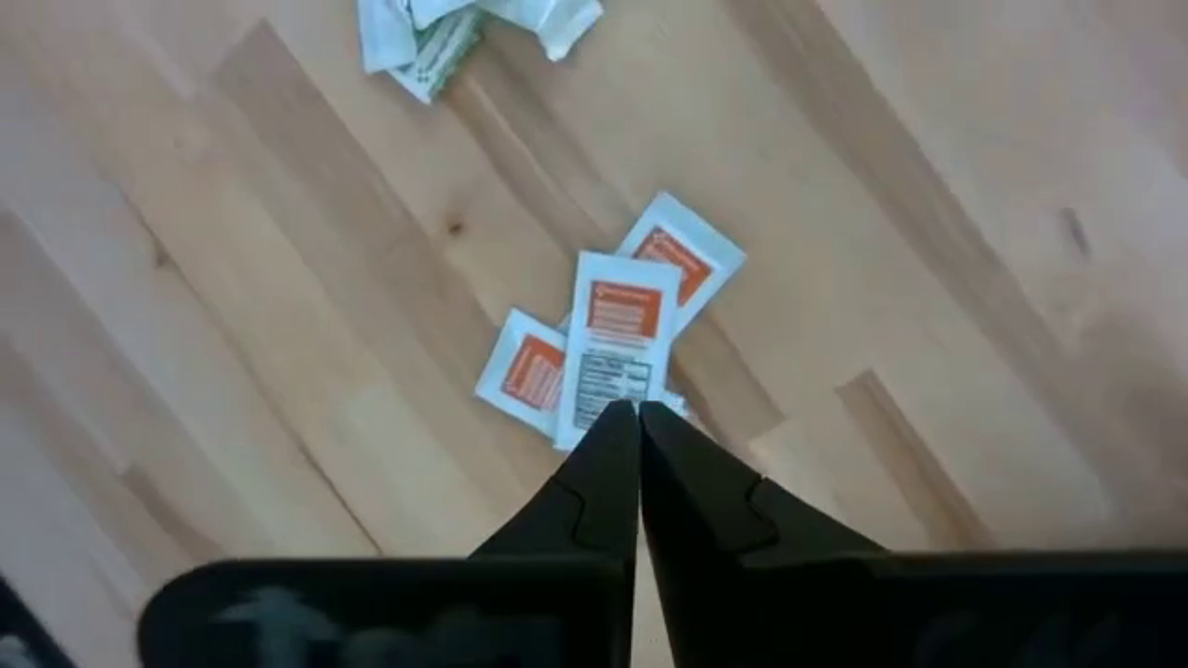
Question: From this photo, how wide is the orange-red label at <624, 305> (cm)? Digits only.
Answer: 2

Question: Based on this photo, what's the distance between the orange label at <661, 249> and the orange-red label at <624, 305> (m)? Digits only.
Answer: 0.02

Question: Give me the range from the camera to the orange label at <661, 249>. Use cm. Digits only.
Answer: 18

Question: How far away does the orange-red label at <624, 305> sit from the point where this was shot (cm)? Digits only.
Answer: 19

